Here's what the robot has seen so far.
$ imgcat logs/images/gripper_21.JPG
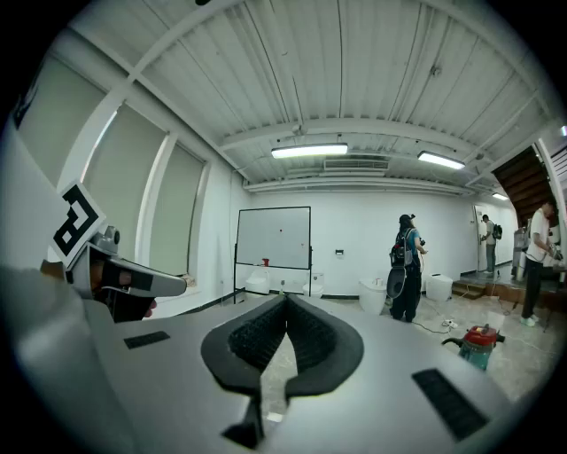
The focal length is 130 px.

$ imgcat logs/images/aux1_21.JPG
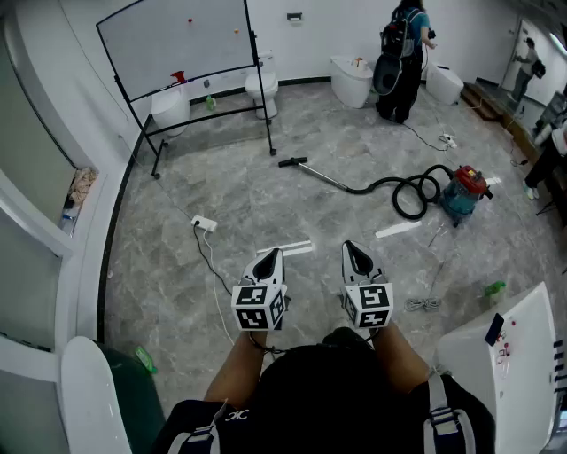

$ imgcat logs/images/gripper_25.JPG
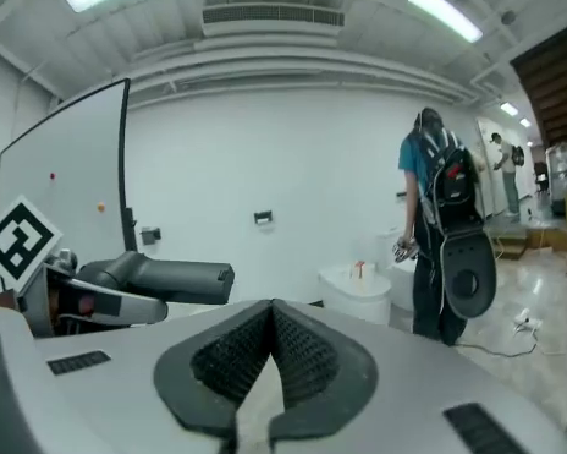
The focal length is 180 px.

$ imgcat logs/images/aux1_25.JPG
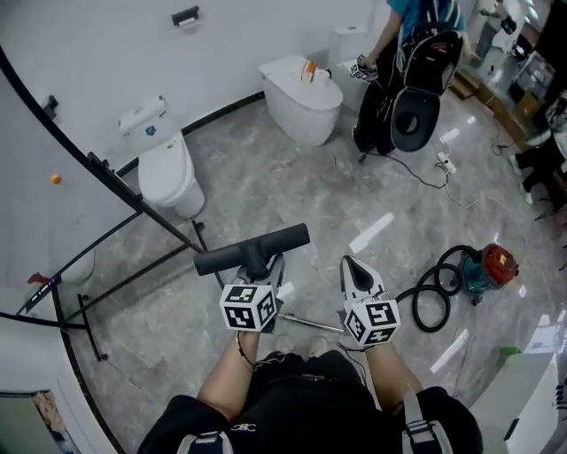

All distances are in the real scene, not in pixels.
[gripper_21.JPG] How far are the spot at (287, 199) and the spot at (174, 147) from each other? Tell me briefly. About 2.63 m.
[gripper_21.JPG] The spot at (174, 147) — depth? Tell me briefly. The spot at (174, 147) sits about 1.55 m away.
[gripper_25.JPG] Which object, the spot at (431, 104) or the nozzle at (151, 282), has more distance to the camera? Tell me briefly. The spot at (431, 104) is more distant.
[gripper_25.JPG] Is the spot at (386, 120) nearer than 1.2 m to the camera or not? nope
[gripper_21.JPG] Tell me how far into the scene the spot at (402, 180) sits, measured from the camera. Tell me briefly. Roughly 2.31 m from the viewpoint.
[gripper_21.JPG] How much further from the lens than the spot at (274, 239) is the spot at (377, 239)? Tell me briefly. Close to 0.68 m.
